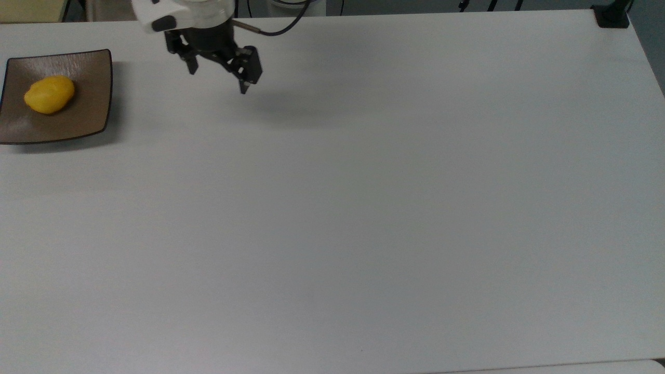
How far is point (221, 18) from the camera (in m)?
0.612
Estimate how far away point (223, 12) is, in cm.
60.7
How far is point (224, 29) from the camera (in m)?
0.644
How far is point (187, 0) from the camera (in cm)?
57.1
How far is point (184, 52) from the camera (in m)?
0.732
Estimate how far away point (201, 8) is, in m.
0.583
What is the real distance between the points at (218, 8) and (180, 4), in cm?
4.8
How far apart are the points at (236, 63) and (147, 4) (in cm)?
16.5
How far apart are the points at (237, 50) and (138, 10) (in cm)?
14.9
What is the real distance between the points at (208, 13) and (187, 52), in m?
0.140
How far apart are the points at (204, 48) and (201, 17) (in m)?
0.068
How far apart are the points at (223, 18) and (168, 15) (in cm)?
6.9
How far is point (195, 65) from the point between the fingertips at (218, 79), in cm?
4.5
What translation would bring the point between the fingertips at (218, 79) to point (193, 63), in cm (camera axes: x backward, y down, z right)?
1.7, -2.4, -3.8
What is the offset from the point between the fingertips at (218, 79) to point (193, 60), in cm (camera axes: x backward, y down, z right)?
2.1, -2.7, -3.7
